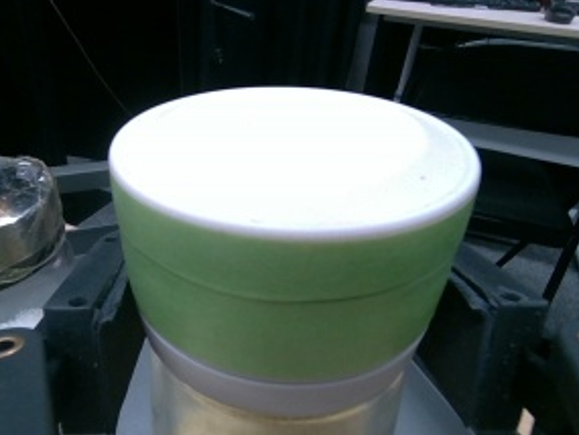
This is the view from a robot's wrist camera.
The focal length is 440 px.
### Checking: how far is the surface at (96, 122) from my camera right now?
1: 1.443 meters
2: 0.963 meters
1: 1.443 meters

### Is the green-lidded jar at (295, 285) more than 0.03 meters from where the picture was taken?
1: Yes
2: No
1: Yes

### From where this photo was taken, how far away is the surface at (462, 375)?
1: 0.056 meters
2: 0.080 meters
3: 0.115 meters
2: 0.080 meters

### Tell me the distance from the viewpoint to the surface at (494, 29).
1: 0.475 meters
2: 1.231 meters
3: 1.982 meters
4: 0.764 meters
2: 1.231 meters

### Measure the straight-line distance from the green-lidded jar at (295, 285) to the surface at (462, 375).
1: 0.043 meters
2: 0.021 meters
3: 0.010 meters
1: 0.043 meters

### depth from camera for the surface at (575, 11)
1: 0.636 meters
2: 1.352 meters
2: 1.352 meters

